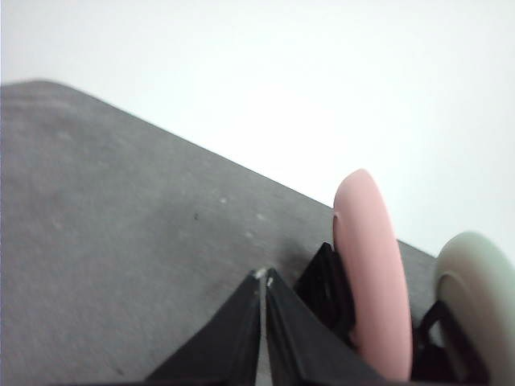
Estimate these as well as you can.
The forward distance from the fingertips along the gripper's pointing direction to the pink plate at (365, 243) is 152 mm.
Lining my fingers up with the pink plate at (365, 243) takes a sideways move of 80 mm right.
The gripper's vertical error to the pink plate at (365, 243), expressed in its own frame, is 67 mm down.
